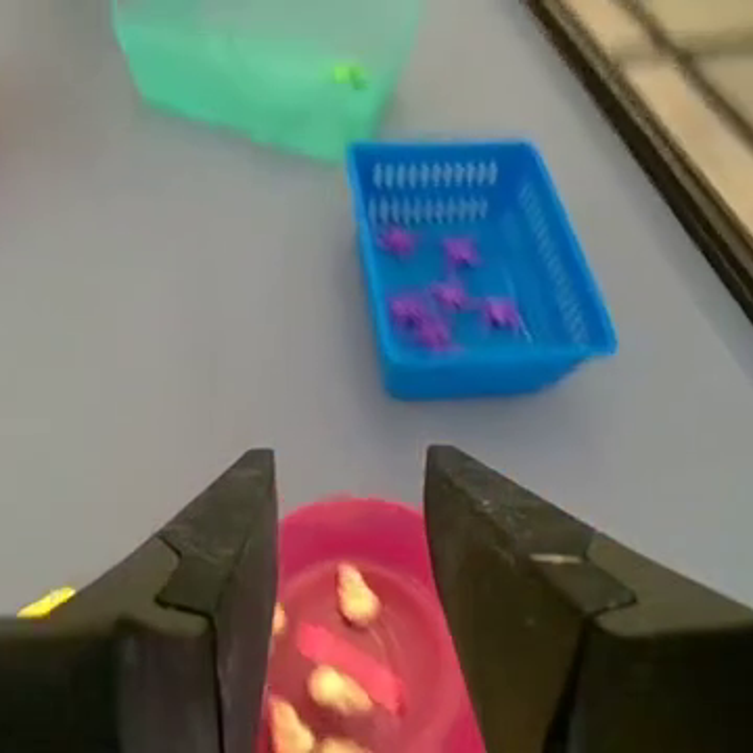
Cam view up-or-down from the gripper axis for the blue basket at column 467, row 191 - up
side shift to align with the blue basket - 10 cm to the right
the blue basket distance to camera - 42 cm
finger-to-tiny purple spider at column 459, row 247 gap - 34 cm
